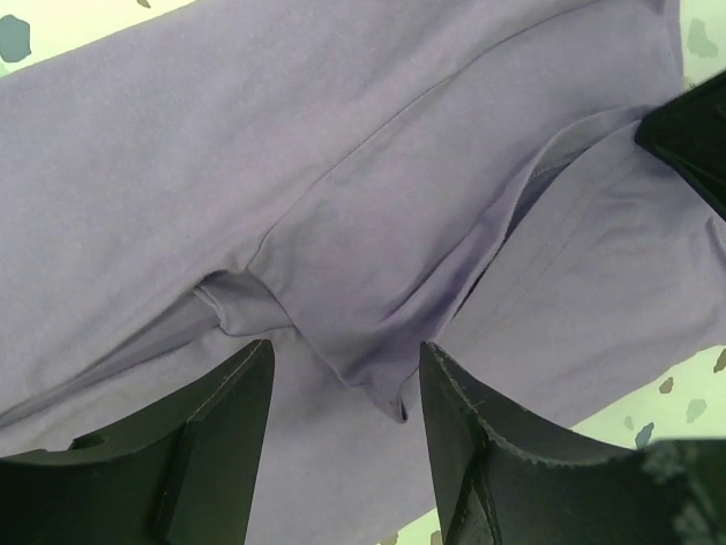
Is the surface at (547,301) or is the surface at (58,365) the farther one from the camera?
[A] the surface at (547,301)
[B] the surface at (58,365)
A
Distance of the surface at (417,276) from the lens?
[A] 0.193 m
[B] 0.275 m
A
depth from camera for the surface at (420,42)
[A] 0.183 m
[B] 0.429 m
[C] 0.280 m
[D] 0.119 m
A
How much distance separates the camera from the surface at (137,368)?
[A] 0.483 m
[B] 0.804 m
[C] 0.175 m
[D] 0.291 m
C
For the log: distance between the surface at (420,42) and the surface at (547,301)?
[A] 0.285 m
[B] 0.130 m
B
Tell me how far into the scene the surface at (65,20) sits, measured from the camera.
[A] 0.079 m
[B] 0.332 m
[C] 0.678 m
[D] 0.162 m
D
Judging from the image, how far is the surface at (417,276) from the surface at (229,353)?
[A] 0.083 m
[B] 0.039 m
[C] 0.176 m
A
